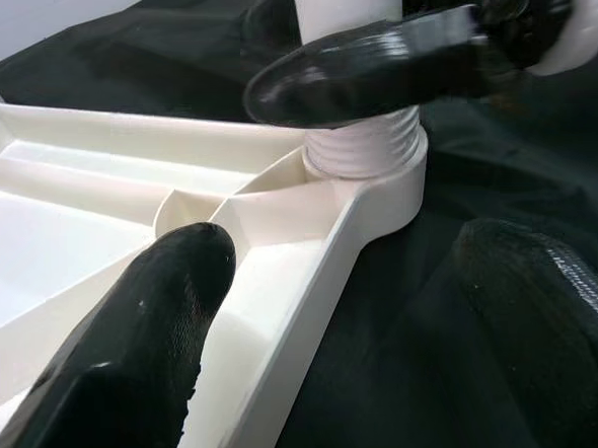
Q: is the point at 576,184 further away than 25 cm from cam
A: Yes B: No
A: B
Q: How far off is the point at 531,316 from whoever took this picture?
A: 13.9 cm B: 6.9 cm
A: B
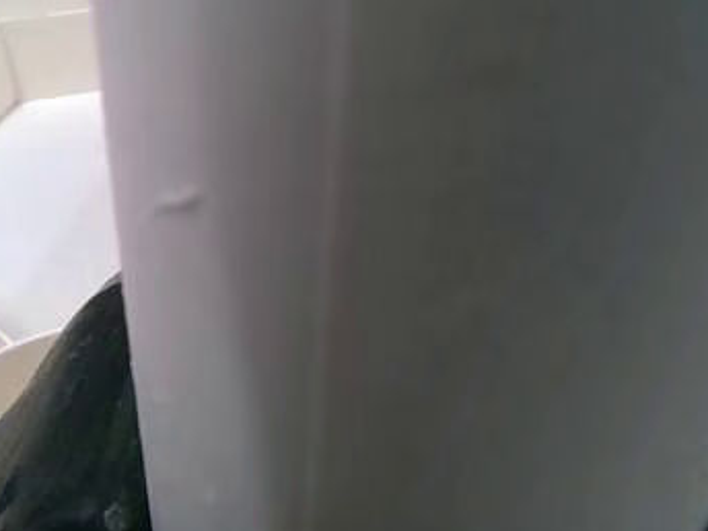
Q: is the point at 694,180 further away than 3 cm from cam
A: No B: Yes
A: B
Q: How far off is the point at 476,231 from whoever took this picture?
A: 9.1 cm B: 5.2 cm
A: B
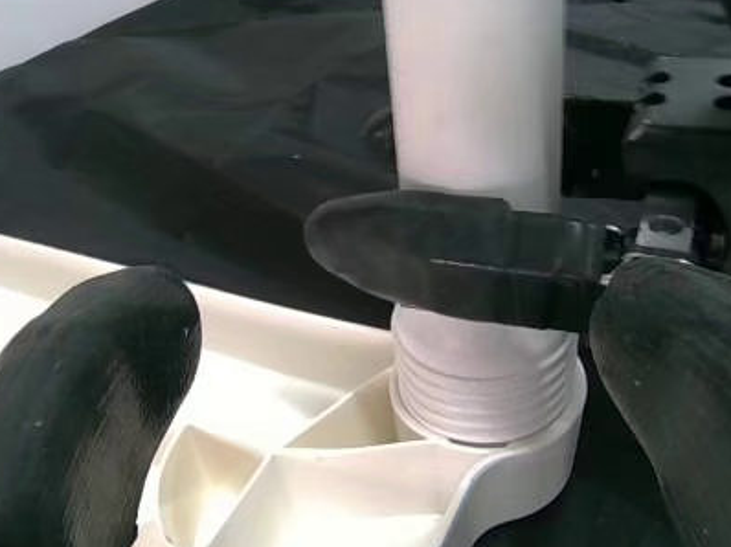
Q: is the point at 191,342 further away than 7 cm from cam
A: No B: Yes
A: B
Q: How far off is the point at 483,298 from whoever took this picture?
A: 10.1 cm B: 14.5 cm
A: B
